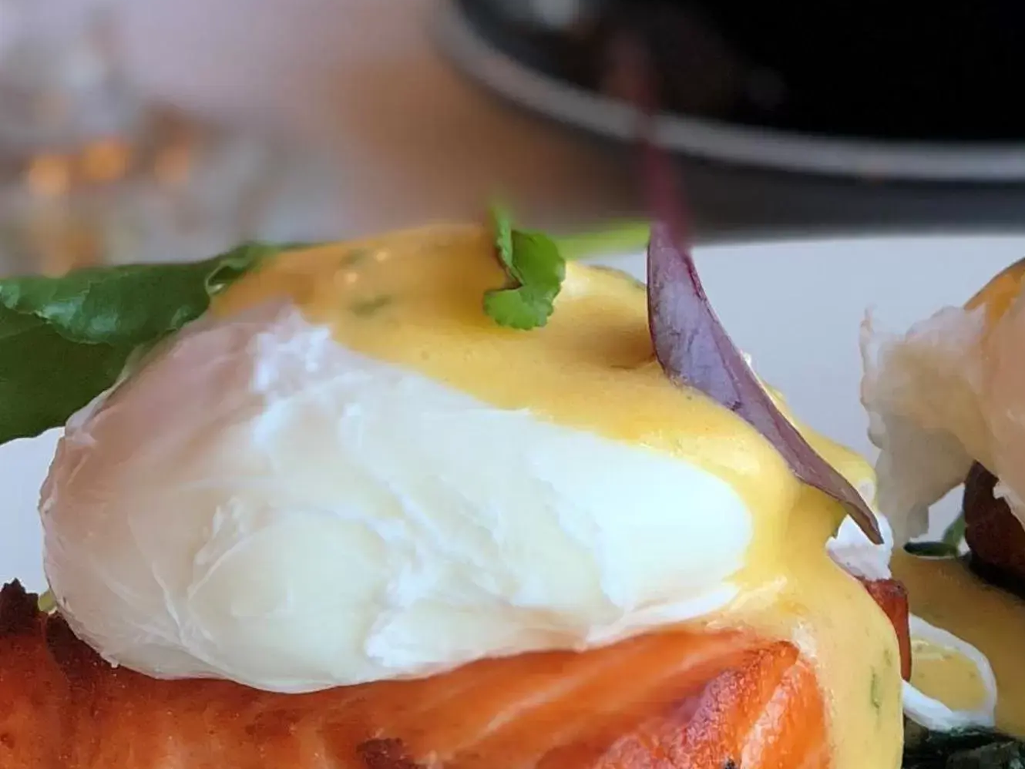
Estimate the actual length of the poached egg @ (x=456, y=502).
I'd guess 7.4 centimetres.
